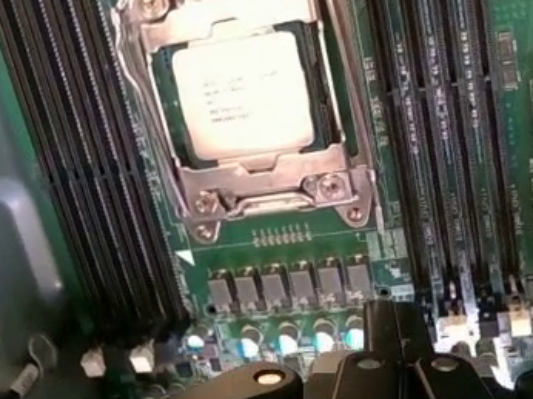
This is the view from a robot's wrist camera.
Rotate this picture by 180°. Which side is the silver metal retention bracket on relative to the cpu, left or right?
Answer: right
Would tapping the silver metal retention bracket from the right move it closer to the middle of the image?
Answer: no
Reading the image line by line, starting at the top like a page of text, which of the silver metal retention bracket or the cpu comes later?
Answer: the cpu
After applying np.flipud to the image, which would appear higher, the cpu or the silver metal retention bracket?
Answer: the cpu
